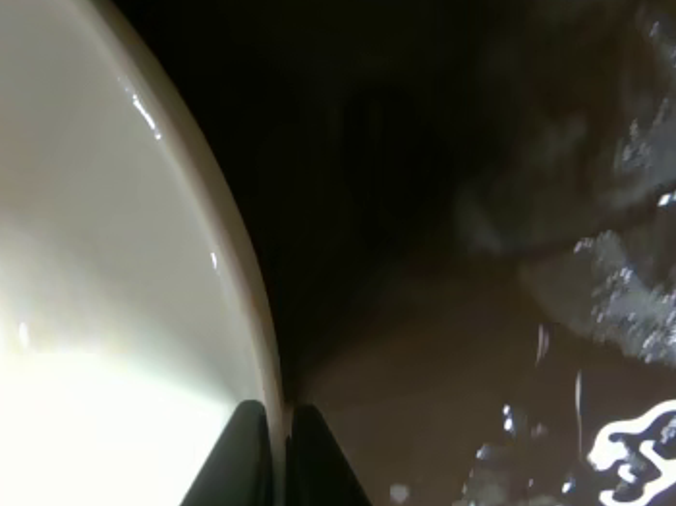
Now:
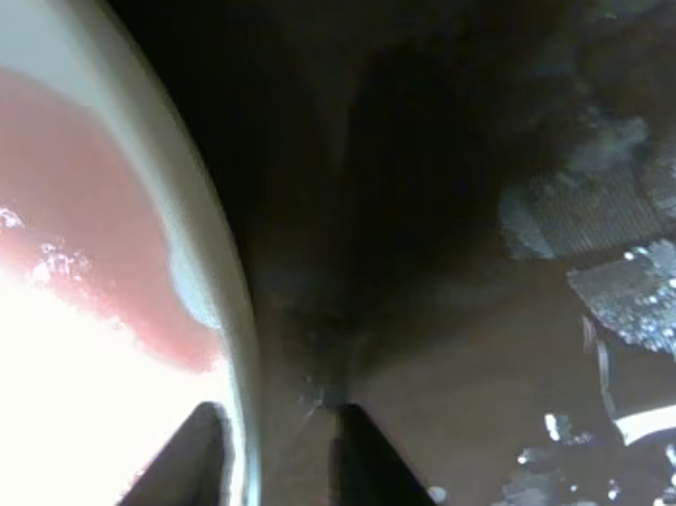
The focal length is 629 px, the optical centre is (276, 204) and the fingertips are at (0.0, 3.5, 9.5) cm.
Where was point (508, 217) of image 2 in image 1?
[463, 216]
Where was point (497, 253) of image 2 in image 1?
[451, 252]
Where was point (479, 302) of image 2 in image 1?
[436, 300]
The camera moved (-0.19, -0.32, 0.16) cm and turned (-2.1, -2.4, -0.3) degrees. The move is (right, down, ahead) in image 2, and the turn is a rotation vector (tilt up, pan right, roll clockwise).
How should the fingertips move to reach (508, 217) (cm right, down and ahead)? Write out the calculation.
Same point in image 1: (463, 216)
Lens distortion: small
With the camera's turn undone = (463, 216) rotated by (2.1, 2.4, 0.3) degrees = (492, 194)
Shift in y = 194 - 217 = -23 px
Pixels from centre = 194 - 204 = -10 px
Depth = (focal length * move down - pixels from centre * move ahead) / shift = (629 * (-0.32) - (-10) * 0.16) / (-23) = (-201.28 - (-1.6)) / (-23) = -199.68 / (-23) = 8.7 cm
Right of the camera = (x - centre x) * depth / focal length = (508 - 276) * 8.7 / 629 = 3.2 cm
Down from the camera = (y - centre y) * depth / focal length = (217 - 204) * 8.7 / 629 = 0.2 cm
From the fingertips = (right, down, depth) - fingertips = (3.2, 0.2, 8.7) - (0.0, 3.5, 9.5) = (3.2, -3.3, -0.8) cm
Would the fingertips close on that exact spot? no
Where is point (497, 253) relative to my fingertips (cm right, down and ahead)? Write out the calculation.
Same point in image 1: (451, 252)
Lens distortion: small
With the camera's turn undone = (451, 252) rotated by (2.1, 2.4, 0.3) degrees = (479, 230)
Shift in y = 230 - 253 = -23 px
Pixels from centre = 230 - 204 = 26 px
Depth = (focal length * move down - pixels from centre * move ahead) / shift = (629 * (-0.32) - 26 * 0.16) / (-23) = (-201.28 - 4.16) / (-23) = -205.44 / (-23) = 8.9 cm
Right of the camera = (x - centre x) * depth / focal length = (497 - 276) * 8.9 / 629 = 3.1 cm
Down from the camera = (y - centre y) * depth / focal length = (253 - 204) * 8.9 / 629 = 0.7 cm
From the fingertips = (right, down, depth) - fingertips = (3.1, 0.7, 8.9) - (0.0, 3.5, 9.5) = (3.1, -2.8, -0.6) cm
Would the fingertips close on that exact spot? no
